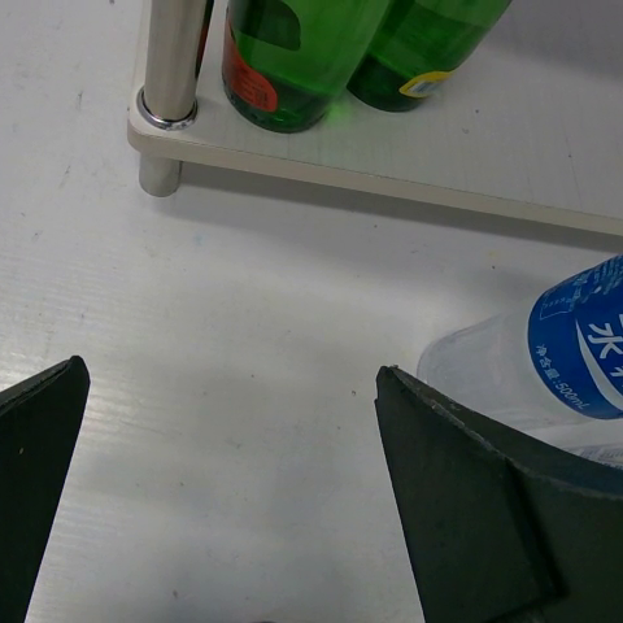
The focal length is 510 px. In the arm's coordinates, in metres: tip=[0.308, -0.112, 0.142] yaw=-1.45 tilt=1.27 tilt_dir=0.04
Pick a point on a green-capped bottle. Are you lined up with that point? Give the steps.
Green-capped bottle: pixel (293, 52)
Where the gripper would land if lowered straight down: (172, 436)
Error right in the picture: about 0.026 m
Error up in the picture: about 0.147 m
Picture right, in the arm's axes = (cos(yaw), sin(yaw)) = (cos(-1.45), sin(-1.45)) = (0.121, -0.993)
Picture up, in the arm's axes = (-sin(yaw), cos(yaw)) = (0.993, 0.121)
Move = error right * picture right + error up * picture up = 0.026 * (0.121, -0.993) + 0.147 * (0.993, 0.121) = (0.149, -0.008) m
Target = tip + move = (0.308, -0.112) + (0.149, -0.008) = (0.457, -0.120) m
Length of the move = sqrt(0.149^2 + (-0.008)^2) = 0.149 m
Lined up (within 0.02 m)? 0.149 >= 0.02, so no
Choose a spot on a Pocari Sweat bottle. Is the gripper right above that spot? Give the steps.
Pocari Sweat bottle: pixel (576, 356)
Where the gripper would land if lowered straight down: (172, 436)
Error right in the picture: about 0.146 m
Error up in the picture: about 0.023 m
Picture right, in the arm's axes = (cos(yaw), sin(yaw)) = (cos(-1.45), sin(-1.45)) = (0.121, -0.993)
Picture up, in the arm's axes = (-sin(yaw), cos(yaw)) = (0.993, 0.121)
Move = error right * picture right + error up * picture up = 0.146 * (0.121, -0.993) + 0.023 * (0.993, 0.121) = (0.041, -0.142) m
Target = tip + move = (0.308, -0.112) + (0.041, -0.142) = (0.349, -0.254) m
Length of the move = sqrt(0.041^2 + (-0.142)^2) = 0.148 m
Lined up (within 0.02 m)? 0.148 >= 0.02, so no
